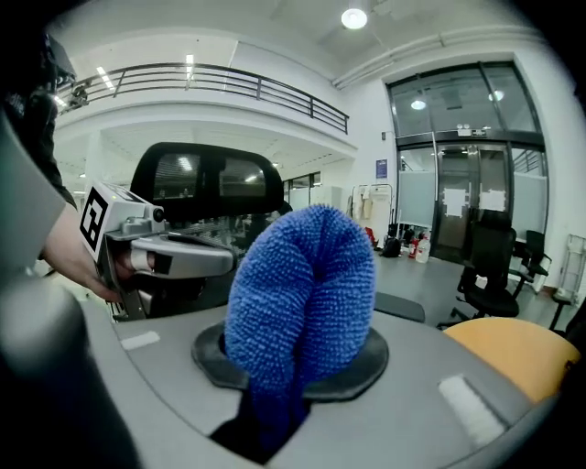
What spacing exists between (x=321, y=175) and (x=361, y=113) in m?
2.24

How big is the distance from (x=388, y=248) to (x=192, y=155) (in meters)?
3.10

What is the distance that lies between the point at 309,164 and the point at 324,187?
154.0 cm

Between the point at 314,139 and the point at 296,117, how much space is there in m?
0.58

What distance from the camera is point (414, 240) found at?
231.4cm

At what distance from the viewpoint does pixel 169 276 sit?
0.332 ft

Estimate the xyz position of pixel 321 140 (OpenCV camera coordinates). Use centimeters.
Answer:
(60.1, -188.1, 262.7)

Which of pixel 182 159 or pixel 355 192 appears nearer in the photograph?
pixel 182 159

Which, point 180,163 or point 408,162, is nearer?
point 180,163

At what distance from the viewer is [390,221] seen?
2.67m

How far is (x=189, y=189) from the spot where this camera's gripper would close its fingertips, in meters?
0.28

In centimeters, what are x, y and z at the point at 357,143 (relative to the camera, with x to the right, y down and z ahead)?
(170.0, -227.9, 315.2)

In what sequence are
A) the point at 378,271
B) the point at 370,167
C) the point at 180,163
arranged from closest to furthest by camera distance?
the point at 180,163 → the point at 378,271 → the point at 370,167

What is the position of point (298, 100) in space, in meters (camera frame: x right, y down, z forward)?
(0.098, -2.797, 2.367)

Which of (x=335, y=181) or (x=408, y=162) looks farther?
(x=335, y=181)

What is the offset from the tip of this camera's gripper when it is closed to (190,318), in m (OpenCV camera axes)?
(-0.241, 0.163, 0.149)

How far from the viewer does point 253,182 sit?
0.32 m

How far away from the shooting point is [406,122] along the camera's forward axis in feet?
7.38

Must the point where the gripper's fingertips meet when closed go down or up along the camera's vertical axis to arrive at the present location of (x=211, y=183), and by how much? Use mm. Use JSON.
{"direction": "up", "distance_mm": 152}

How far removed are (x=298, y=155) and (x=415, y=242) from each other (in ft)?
12.55

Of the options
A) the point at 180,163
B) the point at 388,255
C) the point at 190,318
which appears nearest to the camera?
the point at 180,163

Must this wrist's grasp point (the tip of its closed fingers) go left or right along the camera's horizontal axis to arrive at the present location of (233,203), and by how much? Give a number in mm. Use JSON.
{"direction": "left", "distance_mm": 136}

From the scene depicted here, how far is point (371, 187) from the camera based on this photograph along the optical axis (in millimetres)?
2989

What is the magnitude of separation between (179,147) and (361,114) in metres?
4.42

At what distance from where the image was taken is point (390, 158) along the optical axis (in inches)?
100.36

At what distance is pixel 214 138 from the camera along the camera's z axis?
2.45 m

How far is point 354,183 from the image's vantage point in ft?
11.31
